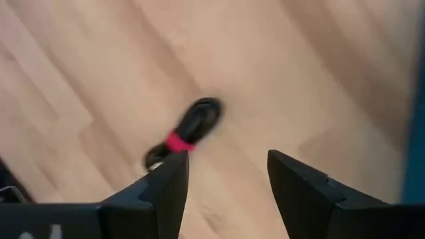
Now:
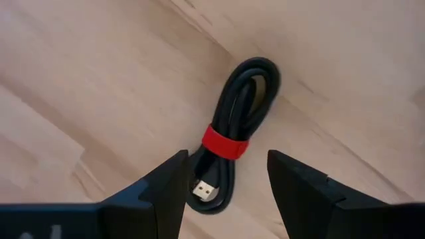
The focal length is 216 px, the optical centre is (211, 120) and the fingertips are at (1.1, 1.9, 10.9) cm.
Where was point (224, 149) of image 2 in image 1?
[178, 146]
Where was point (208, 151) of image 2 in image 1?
[169, 144]
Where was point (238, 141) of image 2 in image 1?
[188, 143]
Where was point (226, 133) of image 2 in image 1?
[182, 137]
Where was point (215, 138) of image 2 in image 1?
[175, 138]
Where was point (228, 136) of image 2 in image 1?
[183, 139]
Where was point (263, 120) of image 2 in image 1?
[208, 135]
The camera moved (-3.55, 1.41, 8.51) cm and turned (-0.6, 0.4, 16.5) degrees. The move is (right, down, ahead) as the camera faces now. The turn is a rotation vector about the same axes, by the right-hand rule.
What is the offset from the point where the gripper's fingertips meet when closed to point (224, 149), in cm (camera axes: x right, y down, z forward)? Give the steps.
Same point in image 1: (178, 146)
Lens distortion: small
Corrected for the turn = (178, 146) rotated by (0.6, -0.4, -16.5) degrees = (185, 152)
Parallax in x = 185 − 224 = -39 px
Pixels from centre = 185 − 211 = -26 px
Depth = (focal length × move right − pixels from centre × move ahead) ÷ parallax = (216 × (-3.55) − (-26) × 8.51) ÷ (-39) = (-766.8 − (-221.26)) ÷ (-39) = -545.54 ÷ (-39) = 14.0 cm
Right of the camera = (x − centre x) × depth ÷ focal length = (224 − 211) × 14.0 ÷ 216 = 0.8 cm
Down from the camera = (y − centre y) × depth ÷ focal length = (149 − 120) × 14.0 ÷ 216 = 1.9 cm
From the fingertips = (right, down, depth) − fingertips = (0.8, 1.9, 14.0) − (1.1, 1.9, 10.9) = (-0.3, 0.0, 3.1) cm
Between the fingers? no
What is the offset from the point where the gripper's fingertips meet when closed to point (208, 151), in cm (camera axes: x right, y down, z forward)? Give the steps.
Same point in image 1: (169, 144)
Lens distortion: small
Corrected for the turn = (169, 144) rotated by (0.6, -0.4, -16.5) degrees = (176, 153)
Parallax in x = 176 − 208 = -32 px
Pixels from centre = 176 − 211 = -35 px
Depth = (focal length × move right − pixels from centre × move ahead) ÷ parallax = (216 × (-3.55) − (-35) × 8.51) ÷ (-32) = (-766.8 − (-297.85)) ÷ (-32) = -468.95 ÷ (-32) = 14.7 cm
Right of the camera = (x − centre x) × depth ÷ focal length = (208 − 211) × 14.7 ÷ 216 = -0.2 cm
Down from the camera = (y − centre y) × depth ÷ focal length = (151 − 120) × 14.7 ÷ 216 = 2.1 cm
From the fingertips = (right, down, depth) − fingertips = (-0.2, 2.1, 14.7) − (1.1, 1.9, 10.9) = (-1.3, 0.2, 3.8) cm
Between the fingers? no
